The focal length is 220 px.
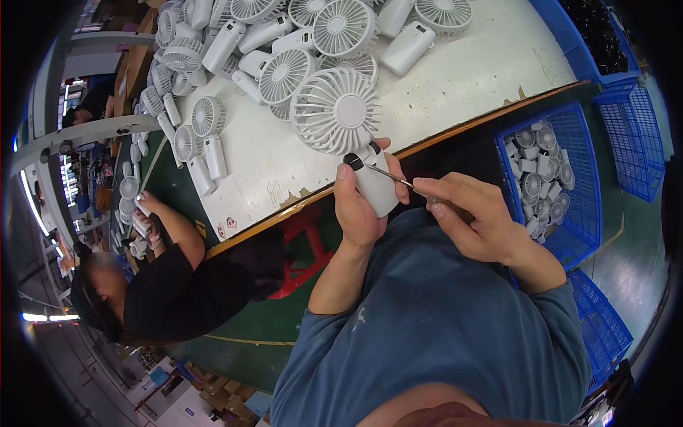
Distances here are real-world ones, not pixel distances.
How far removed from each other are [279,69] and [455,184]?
0.818 feet

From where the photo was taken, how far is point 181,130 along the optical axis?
1.259ft

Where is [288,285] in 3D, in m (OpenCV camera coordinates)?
(-0.253, 0.332, 0.916)

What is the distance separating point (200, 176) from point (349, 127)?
0.401 meters

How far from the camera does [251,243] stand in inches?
27.29

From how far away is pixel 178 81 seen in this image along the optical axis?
353mm

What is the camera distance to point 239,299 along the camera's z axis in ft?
2.135

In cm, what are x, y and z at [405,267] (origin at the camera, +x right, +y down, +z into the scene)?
(10.0, 9.3, 34.7)

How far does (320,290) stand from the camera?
1.188 ft

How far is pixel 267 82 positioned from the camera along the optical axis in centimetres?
24.4

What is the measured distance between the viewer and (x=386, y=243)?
1.390 feet

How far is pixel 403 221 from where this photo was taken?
466mm

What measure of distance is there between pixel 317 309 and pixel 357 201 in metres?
0.236

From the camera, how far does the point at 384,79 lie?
0.923 feet

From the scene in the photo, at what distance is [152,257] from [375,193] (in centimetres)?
94.6

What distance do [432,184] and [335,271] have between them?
0.641ft

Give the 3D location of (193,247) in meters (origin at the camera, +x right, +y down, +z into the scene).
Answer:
(-0.430, 0.102, 0.508)

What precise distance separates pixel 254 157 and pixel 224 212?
0.533 ft
